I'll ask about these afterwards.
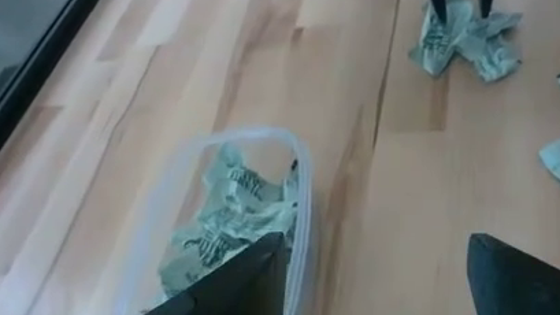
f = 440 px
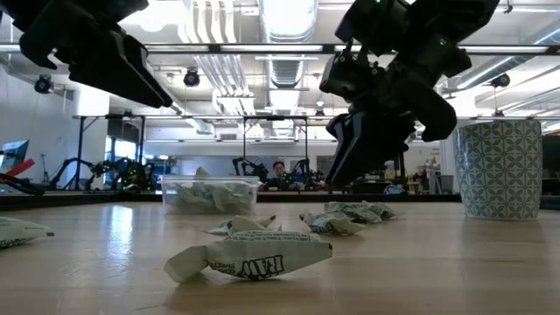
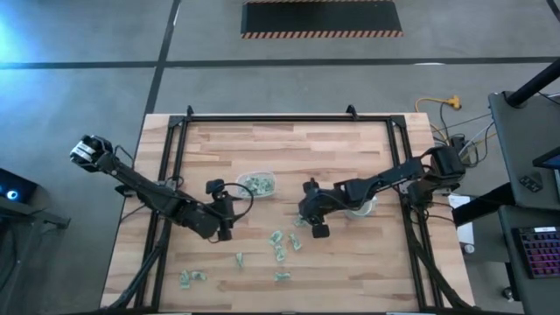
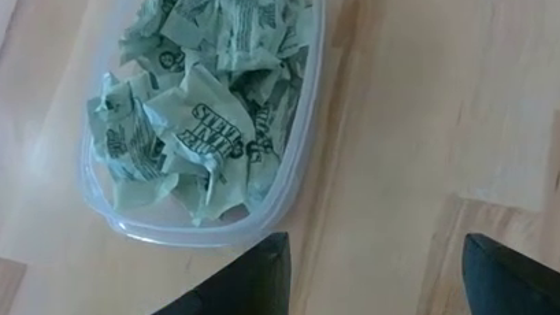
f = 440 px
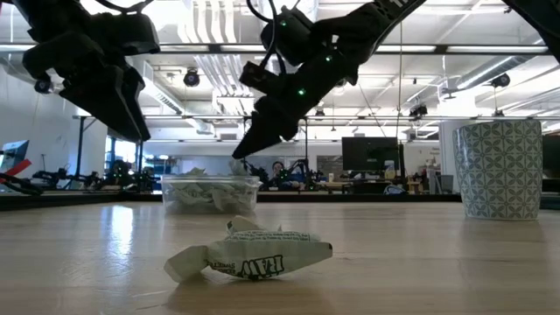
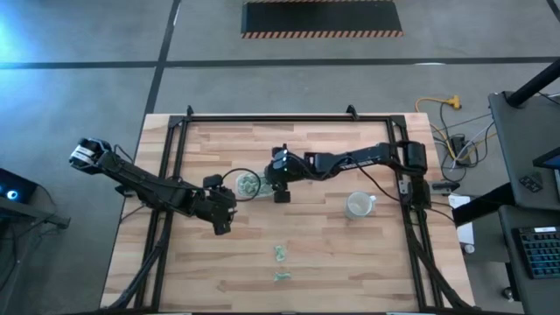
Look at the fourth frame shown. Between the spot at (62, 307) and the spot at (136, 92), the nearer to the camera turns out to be the spot at (136, 92).
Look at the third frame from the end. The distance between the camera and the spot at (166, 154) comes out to 18 centimeters.
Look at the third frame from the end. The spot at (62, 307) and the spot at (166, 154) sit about 11 centimeters from each other.
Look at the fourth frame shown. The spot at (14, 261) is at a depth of 25 centimeters.
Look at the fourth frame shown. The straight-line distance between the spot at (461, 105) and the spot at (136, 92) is 14 centimeters.
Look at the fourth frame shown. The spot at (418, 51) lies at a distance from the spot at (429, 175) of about 6 centimeters.
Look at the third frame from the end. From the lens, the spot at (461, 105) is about 20 centimeters away.
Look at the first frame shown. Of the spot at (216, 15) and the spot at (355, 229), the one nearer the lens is the spot at (355, 229).
